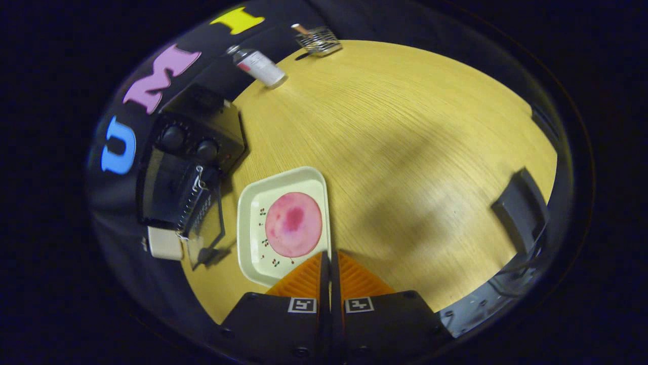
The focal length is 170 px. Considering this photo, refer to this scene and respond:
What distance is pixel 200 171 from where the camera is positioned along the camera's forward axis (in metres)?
0.231

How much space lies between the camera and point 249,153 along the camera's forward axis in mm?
289

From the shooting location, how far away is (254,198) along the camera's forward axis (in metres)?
0.227

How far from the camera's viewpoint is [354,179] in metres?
0.164

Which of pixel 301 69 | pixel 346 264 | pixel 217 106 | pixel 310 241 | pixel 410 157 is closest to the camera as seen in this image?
pixel 346 264

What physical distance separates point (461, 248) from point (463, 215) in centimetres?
3.1

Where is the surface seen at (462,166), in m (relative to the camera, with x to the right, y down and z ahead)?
(0.119, -0.023, 0.111)

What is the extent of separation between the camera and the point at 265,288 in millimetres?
186

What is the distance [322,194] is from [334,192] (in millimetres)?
14

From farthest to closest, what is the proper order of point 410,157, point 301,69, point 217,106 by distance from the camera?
point 301,69 > point 217,106 > point 410,157

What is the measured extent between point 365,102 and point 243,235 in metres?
0.263

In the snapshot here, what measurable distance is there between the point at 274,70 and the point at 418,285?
0.499 m

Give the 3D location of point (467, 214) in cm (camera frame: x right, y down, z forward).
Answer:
(11.5, 2.4, 10.0)

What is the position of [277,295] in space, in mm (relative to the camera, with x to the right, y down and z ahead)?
(-30, 71, 75)

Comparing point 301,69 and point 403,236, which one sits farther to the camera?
point 301,69

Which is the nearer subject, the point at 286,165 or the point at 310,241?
the point at 310,241

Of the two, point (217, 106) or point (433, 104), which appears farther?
point (217, 106)

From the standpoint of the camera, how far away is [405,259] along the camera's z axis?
0.387 ft

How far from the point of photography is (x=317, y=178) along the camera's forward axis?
0.180 metres

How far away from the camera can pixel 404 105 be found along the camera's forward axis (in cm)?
15.5

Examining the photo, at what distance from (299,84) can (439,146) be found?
12.12 inches

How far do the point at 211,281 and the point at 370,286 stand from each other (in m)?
0.429

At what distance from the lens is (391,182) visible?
0.144 meters
